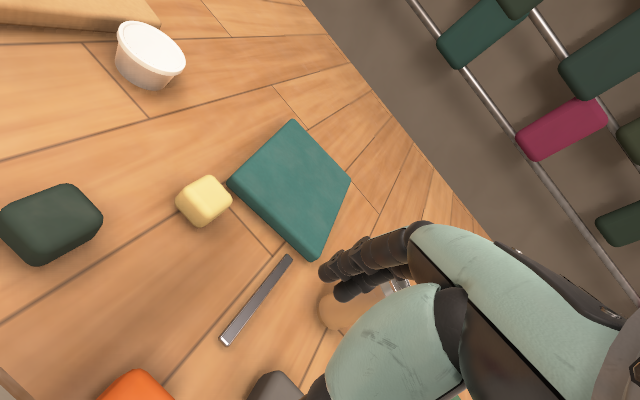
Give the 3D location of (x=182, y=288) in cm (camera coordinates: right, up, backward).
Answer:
(-16.5, -10.6, -39.3)

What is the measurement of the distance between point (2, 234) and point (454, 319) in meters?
0.38

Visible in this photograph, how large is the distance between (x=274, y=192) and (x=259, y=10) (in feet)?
2.29

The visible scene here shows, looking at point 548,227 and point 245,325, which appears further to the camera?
point 548,227

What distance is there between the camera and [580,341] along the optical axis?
50 millimetres

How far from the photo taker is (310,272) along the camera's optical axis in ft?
1.83

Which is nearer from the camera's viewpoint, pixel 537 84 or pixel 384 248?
pixel 384 248

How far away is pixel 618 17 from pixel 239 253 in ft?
6.89

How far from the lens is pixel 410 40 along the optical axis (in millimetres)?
1913

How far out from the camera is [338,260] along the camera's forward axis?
164 millimetres

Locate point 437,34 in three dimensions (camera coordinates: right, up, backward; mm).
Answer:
(604, 851, -1679)

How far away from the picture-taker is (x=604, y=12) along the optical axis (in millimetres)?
1561

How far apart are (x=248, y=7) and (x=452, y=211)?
38.89 inches

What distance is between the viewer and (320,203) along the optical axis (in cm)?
62.7

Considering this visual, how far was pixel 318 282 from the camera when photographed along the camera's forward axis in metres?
0.56

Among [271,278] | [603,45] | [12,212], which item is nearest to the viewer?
[12,212]

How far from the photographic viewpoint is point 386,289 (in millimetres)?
436

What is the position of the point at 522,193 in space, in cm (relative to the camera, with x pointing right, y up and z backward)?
(127.0, 4.1, -204.7)

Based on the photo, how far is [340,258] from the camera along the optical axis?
0.16 metres

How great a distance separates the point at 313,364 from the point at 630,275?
2.49 m

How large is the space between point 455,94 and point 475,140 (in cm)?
31.0

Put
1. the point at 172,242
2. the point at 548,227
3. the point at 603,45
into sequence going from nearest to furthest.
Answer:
the point at 172,242
the point at 603,45
the point at 548,227

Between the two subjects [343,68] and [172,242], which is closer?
[172,242]
